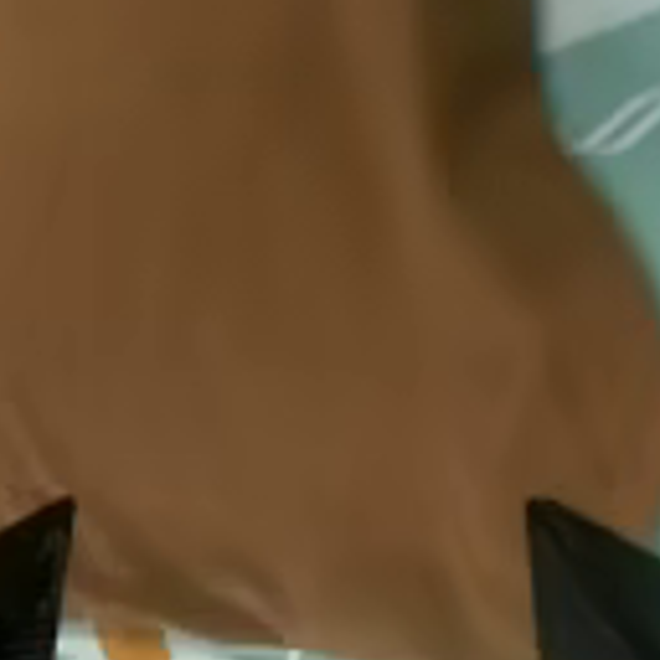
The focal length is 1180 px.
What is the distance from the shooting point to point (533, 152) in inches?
10.20

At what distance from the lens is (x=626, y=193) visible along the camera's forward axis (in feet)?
0.813

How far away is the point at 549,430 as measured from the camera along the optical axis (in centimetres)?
27.6

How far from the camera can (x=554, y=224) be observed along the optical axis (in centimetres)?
26.0

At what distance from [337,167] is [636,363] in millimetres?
85

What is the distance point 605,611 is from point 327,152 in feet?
0.510

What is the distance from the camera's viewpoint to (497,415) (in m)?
0.281

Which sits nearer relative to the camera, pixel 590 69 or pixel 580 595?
pixel 580 595

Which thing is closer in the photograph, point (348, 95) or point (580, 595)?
point (580, 595)

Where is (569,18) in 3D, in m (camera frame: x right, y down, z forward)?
(0.050, -0.065, 0.245)

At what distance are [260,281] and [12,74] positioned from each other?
105 mm

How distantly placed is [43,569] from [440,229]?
132 millimetres

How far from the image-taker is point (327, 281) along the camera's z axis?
301 millimetres

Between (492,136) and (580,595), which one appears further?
(492,136)

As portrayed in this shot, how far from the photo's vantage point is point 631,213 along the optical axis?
0.249 metres

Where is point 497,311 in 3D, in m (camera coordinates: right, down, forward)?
(0.038, -0.004, 0.273)

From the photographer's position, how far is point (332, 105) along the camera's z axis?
0.932ft

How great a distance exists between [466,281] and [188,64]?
3.76 inches

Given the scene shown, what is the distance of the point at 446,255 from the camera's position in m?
0.275

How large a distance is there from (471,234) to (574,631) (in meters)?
0.114

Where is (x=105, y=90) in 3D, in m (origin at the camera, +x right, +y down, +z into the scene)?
(-0.063, -0.067, 0.326)
